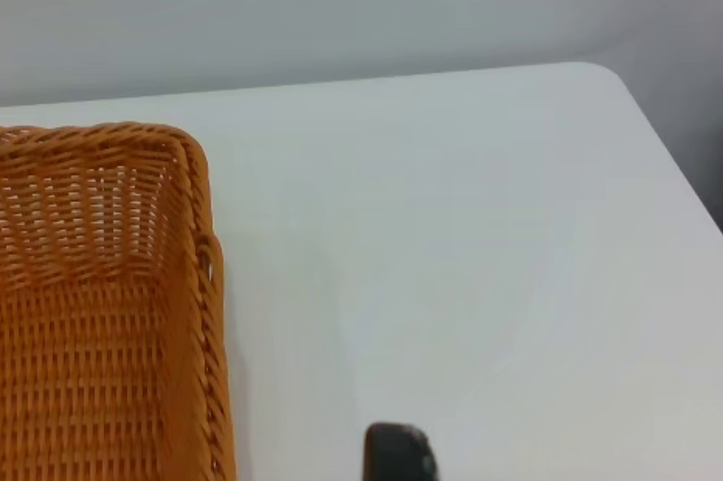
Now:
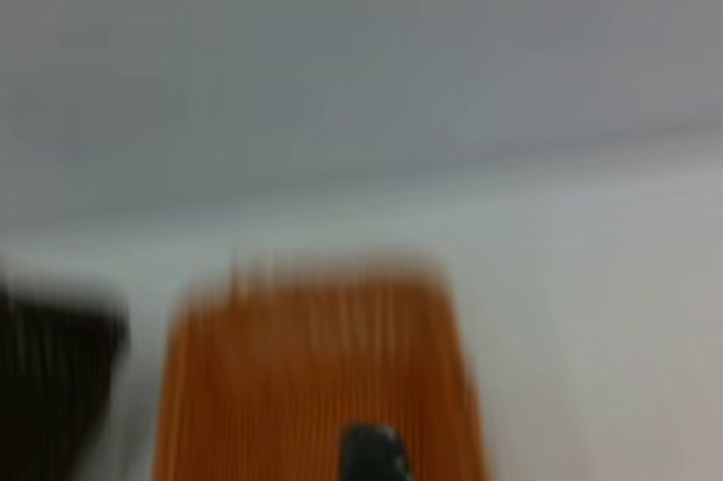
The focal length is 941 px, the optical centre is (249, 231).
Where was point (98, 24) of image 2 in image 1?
out of view
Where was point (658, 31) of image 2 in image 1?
out of view
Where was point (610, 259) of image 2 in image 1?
[375, 147]
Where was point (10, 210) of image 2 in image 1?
out of view
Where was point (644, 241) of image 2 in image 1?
[412, 131]
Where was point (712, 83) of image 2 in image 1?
out of view
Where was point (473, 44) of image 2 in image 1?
out of view
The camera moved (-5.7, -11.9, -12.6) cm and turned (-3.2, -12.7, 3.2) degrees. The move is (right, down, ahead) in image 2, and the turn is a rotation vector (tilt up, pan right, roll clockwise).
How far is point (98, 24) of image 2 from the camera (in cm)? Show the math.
In image 1: out of view, so can't triangulate
Depth ≈ 70.5 cm
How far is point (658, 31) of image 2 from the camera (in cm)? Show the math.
In image 1: out of view, so can't triangulate
Depth ≈ 70.2 cm
